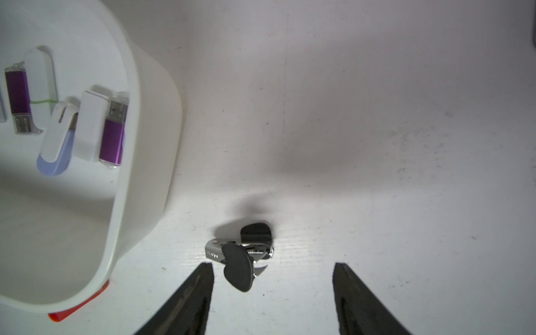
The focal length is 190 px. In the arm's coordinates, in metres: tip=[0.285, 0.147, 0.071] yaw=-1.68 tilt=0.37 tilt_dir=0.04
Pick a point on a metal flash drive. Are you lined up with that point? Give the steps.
Metal flash drive: at (114, 134)
Where the gripper would land: (272, 224)
Offset right in the image: about -0.124 m
Offset up in the image: about 0.068 m
Image right, in the arm's axes = (cos(yaw), sin(yaw)) = (cos(-1.68), sin(-1.68)) = (-0.109, -0.994)
Image up, in the arm's axes = (-sin(yaw), cos(yaw)) = (0.994, -0.109)
Move = offset right * image right + offset up * image up = -0.124 * (-0.109, -0.994) + 0.068 * (0.994, -0.109) = (0.081, 0.116) m
New position = tip + move = (0.285, 0.147) + (0.081, 0.116) = (0.366, 0.263) m
Length of the move = sqrt(0.081^2 + 0.116^2) = 0.141 m
Lined up (within 0.02 m)? 0.141 >= 0.02, so no
